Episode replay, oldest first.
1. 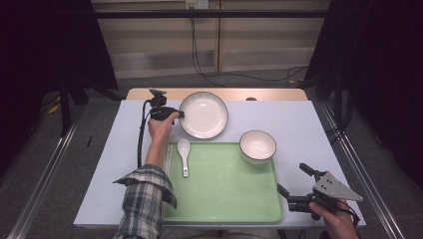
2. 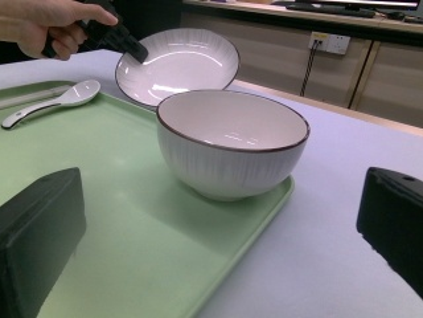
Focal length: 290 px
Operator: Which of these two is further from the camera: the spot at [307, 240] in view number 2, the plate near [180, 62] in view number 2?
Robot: the plate near [180, 62] in view number 2
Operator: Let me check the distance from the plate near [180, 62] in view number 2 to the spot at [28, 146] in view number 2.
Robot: about 26.7 centimeters
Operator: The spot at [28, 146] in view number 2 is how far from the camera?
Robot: about 27.8 centimeters
